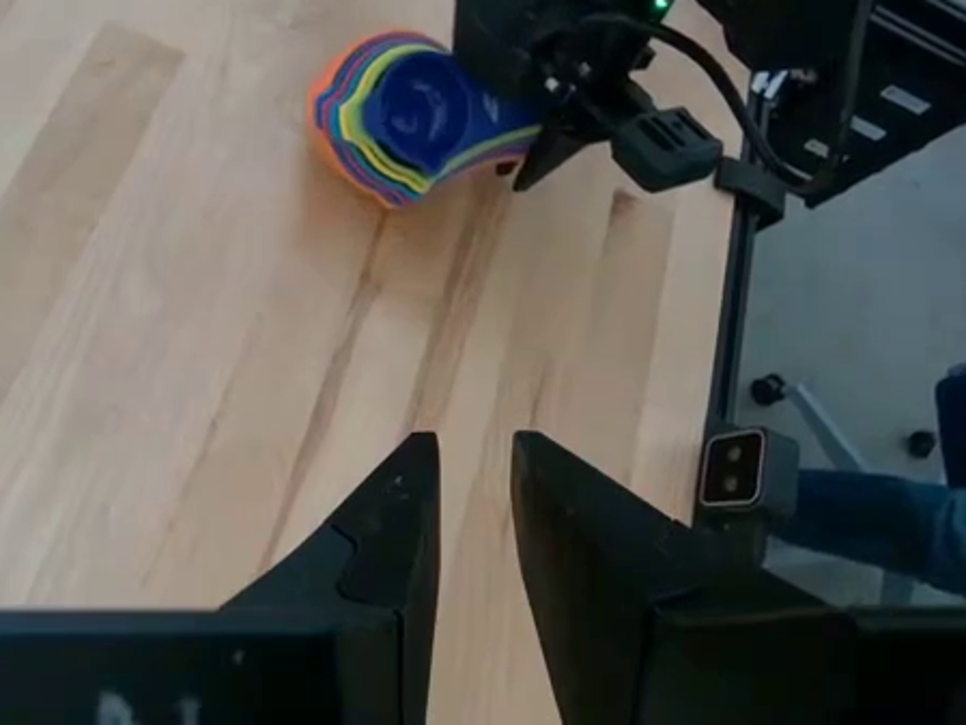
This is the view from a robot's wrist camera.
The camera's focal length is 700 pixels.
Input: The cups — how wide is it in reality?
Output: 8.9 cm, roughly.
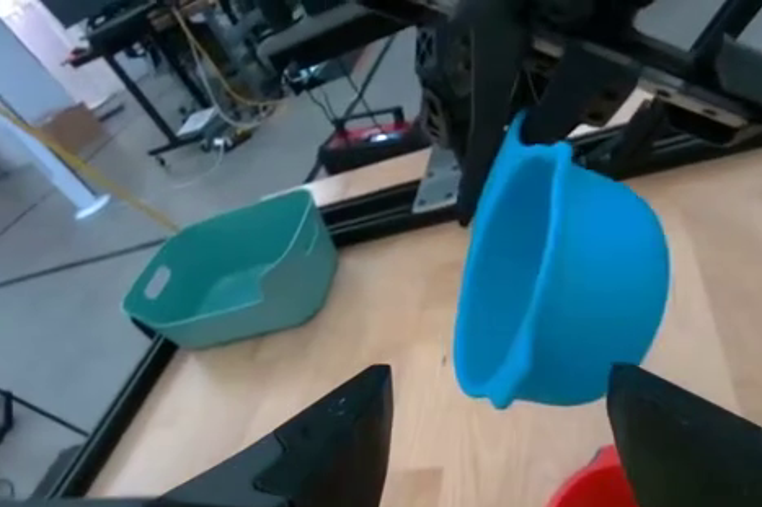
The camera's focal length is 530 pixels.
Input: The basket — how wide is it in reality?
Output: 22.0 cm, roughly.
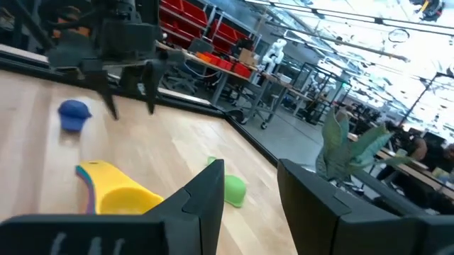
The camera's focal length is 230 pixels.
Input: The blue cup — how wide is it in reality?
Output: 5.3 cm, roughly.
